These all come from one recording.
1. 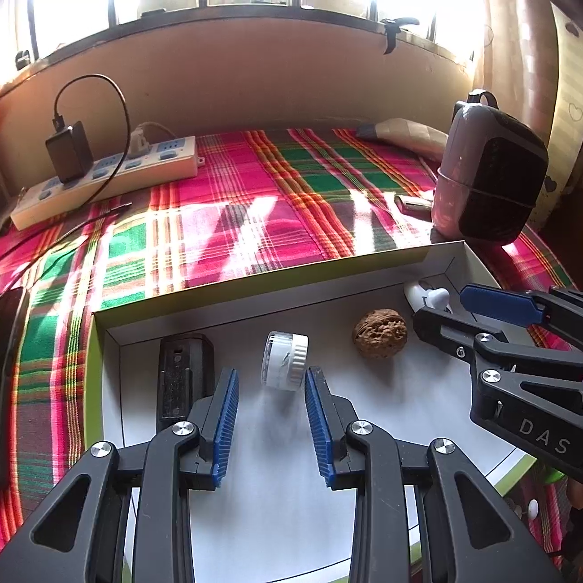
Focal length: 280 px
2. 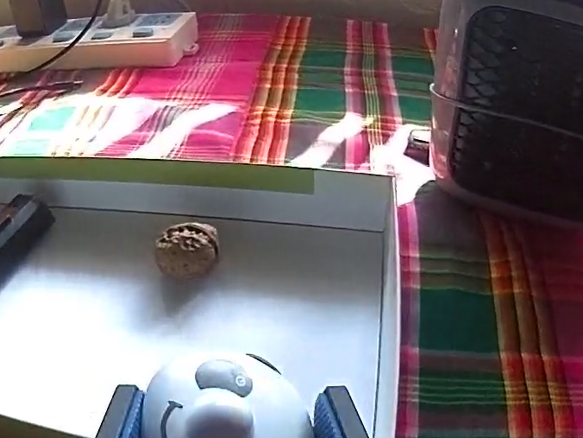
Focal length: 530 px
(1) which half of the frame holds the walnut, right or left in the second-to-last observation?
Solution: right
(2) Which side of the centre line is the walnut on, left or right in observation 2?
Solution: left
